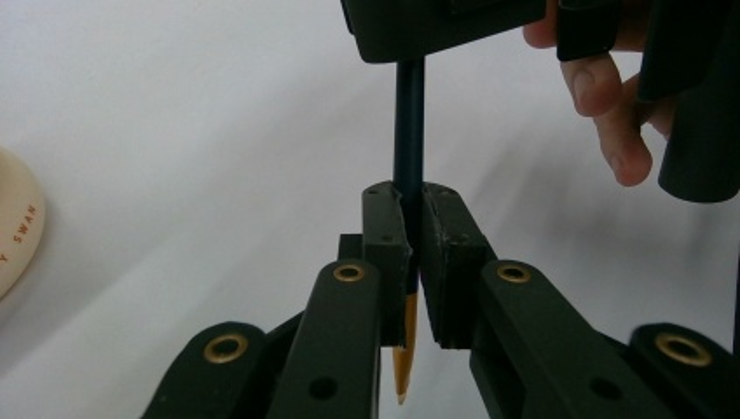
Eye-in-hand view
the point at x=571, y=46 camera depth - 13.5 cm
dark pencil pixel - x=411, y=123
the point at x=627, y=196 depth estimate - 22.0 cm
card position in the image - not in frame
